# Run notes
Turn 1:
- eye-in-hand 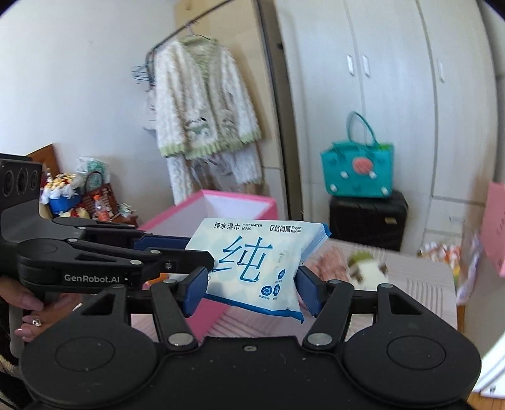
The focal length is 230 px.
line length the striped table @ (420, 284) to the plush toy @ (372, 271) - 14.4 cm
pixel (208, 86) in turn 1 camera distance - 106.0 cm
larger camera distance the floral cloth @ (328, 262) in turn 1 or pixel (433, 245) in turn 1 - Pixel (433, 245) in turn 1
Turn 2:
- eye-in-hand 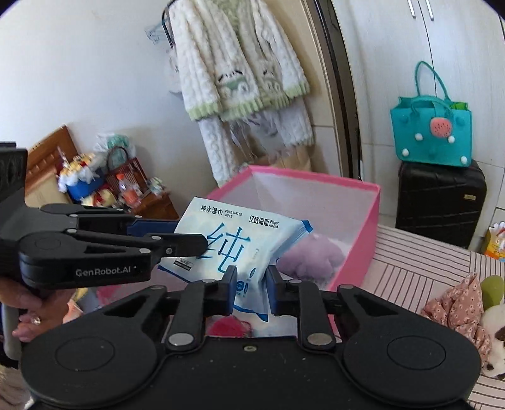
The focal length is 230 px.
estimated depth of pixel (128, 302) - 7.5 cm
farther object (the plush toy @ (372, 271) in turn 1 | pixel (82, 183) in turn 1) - Pixel (82, 183) in turn 1
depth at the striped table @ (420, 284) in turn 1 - 33.0 cm
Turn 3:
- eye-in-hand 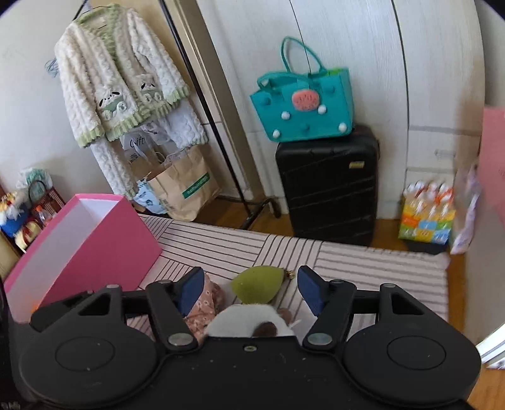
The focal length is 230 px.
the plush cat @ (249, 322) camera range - 15.3 cm
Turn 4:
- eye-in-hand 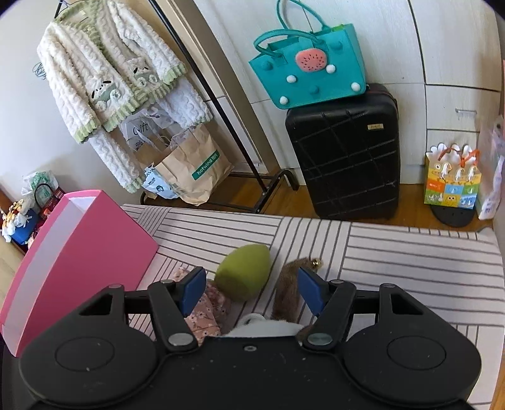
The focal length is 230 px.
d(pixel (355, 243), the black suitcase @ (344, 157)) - 57.5 cm
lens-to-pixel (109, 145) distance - 83.8 cm
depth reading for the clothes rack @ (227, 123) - 76.9 cm
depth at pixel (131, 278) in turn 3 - 29.3 cm
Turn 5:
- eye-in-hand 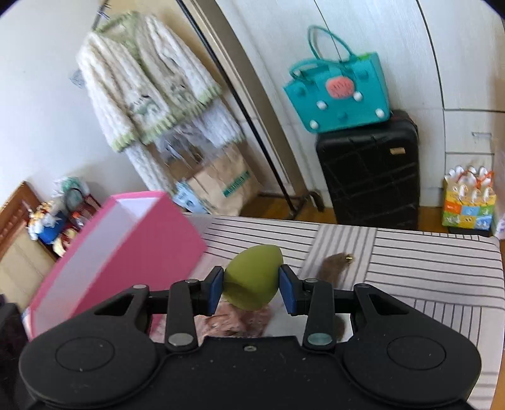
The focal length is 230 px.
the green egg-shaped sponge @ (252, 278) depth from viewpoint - 14.0 cm
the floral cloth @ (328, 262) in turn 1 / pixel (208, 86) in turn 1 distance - 107.6 cm
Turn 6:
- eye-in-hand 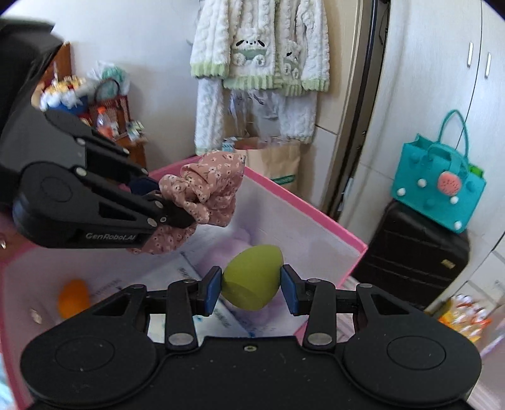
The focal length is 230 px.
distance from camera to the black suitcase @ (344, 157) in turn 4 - 68.2 cm
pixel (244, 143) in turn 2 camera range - 152.7 cm
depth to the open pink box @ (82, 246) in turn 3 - 22.3 cm
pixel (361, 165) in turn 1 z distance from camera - 84.5 cm
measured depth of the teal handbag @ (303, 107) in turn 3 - 64.6 cm
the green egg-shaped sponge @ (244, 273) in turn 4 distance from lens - 16.4 cm
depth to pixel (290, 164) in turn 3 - 77.5 cm
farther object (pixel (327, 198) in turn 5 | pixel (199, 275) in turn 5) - Pixel (327, 198) in turn 5
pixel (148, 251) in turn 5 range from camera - 26.5 cm
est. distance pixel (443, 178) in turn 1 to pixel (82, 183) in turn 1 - 189.5 cm
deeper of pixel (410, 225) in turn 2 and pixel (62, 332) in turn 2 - Pixel (410, 225) in turn 2
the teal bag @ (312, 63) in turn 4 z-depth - 50.2 cm
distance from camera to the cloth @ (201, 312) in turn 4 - 14.9 cm
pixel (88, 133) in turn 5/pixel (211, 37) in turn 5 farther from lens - Pixel (88, 133) in turn 5
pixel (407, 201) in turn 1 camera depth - 96.8 cm
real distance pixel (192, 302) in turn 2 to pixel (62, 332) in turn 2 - 4.7 cm
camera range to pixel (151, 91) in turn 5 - 83.7 cm
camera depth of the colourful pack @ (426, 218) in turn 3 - 76.1 cm
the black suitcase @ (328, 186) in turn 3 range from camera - 77.2 cm
